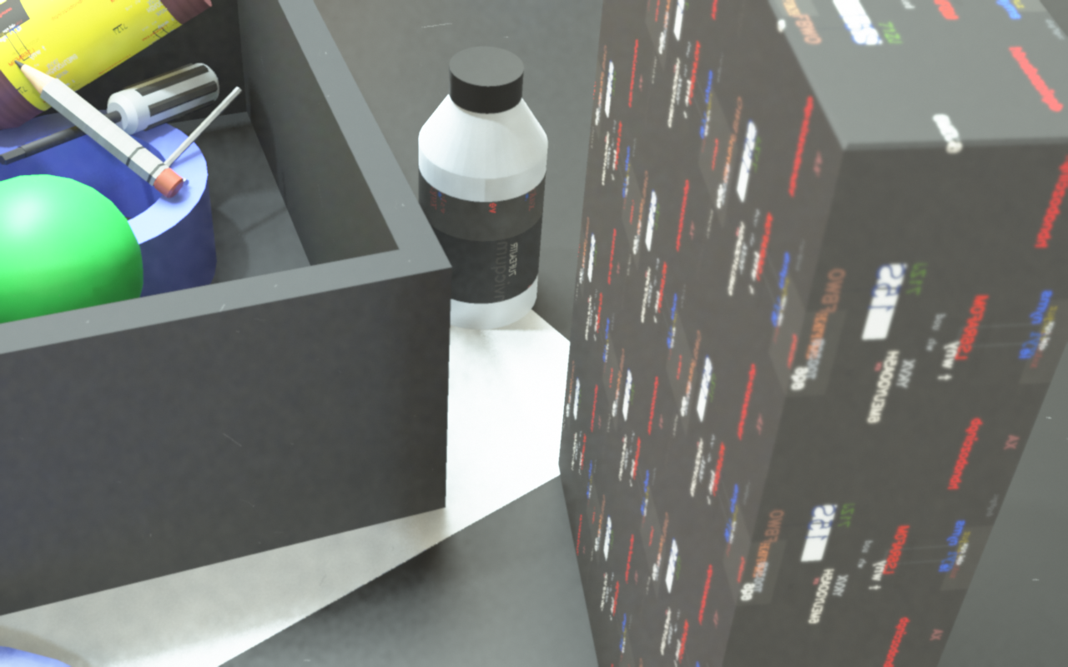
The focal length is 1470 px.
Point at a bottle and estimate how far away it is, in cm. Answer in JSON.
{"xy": [486, 188], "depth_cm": 59.6}
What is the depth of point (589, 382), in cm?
50.7
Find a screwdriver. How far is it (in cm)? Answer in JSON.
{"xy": [141, 107], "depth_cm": 64.2}
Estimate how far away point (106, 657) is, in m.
0.509
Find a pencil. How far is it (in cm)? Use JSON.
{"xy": [104, 132], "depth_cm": 61.4}
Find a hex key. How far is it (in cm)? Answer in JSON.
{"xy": [204, 126], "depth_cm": 64.4}
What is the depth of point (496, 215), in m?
0.606
